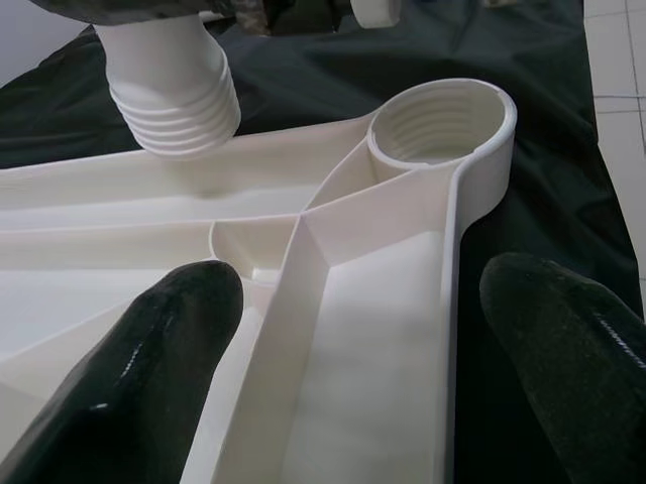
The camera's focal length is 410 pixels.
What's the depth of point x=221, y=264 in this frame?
Its depth is about 9.8 centimetres.
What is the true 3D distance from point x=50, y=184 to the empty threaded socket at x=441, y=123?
Close to 22.9 centimetres.
